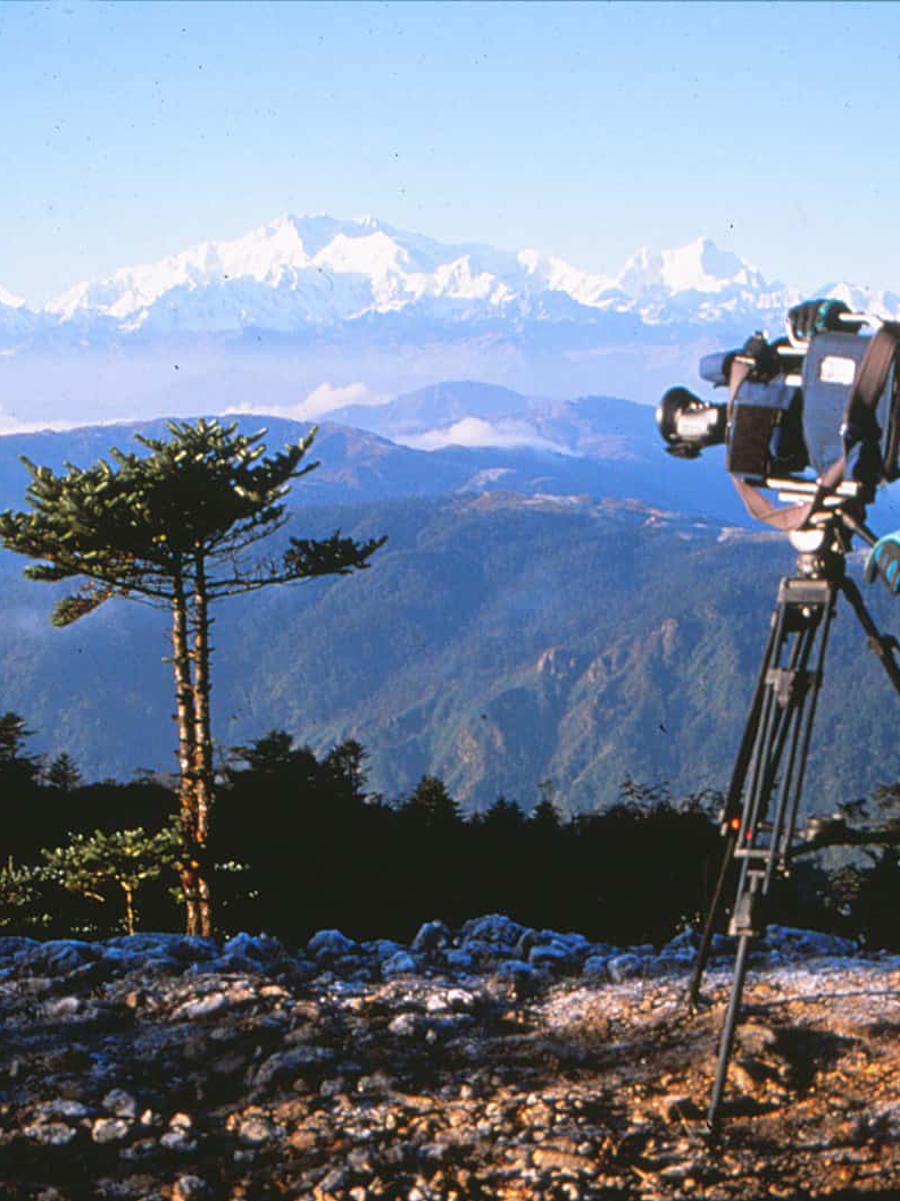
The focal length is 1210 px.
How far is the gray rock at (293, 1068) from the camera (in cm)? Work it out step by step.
Endpoints: (253, 1075), (334, 1052)
Physical size ≈ 34.6 cm
Size in the image = √((334 − 253)² + (1075 − 1052)²) = 84 px
Distance = focal length × physical size / size in the image = 1210 × 34.6 / 84 = 498.4 cm
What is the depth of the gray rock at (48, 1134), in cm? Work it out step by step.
Endpoints: (25, 1133), (77, 1133)
Physical size ≈ 19.1 cm
Size in the image = 77 − 25 = 52 px
Distance = focal length × physical size / size in the image = 1210 × 19.1 / 52 = 444.4 cm
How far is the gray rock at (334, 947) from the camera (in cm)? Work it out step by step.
Endpoints: (305, 947), (356, 945)
Physical size ≈ 29.8 cm
Size in the image = √((356 − 305)² + (947 − 945)²) = 51 px
Distance = focal length × physical size / size in the image = 1210 × 29.8 / 51 = 707.0 cm
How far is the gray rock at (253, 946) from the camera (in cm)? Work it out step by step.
Endpoints: (223, 943), (283, 952)
Physical size ≈ 35.2 cm
Size in the image = √((283 − 223)² + (952 − 943)²) = 61 px
Distance = focal length × physical size / size in the image = 1210 × 35.2 / 61 = 698.2 cm
